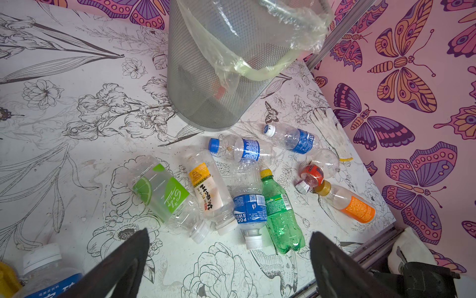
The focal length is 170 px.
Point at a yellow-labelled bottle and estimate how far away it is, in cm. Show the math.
Pixel: (341, 198)
Edges: (318, 185), (374, 217)
Apparent size = sqrt((374 - 318)**2 + (217 - 185)**2) = 64 px
Real size ~ 16.2 cm
Distance = focal length * real size / apparent size = 170 * 16.2 / 64 = 43.0 cm
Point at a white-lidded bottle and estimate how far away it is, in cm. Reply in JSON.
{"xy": [209, 184], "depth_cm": 31.0}
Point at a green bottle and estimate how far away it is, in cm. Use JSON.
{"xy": [283, 228], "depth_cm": 32.9}
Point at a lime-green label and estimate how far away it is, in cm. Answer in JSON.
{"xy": [278, 205], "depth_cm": 34.5}
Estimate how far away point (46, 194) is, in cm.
25.5
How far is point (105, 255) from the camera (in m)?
0.25
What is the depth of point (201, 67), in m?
0.27
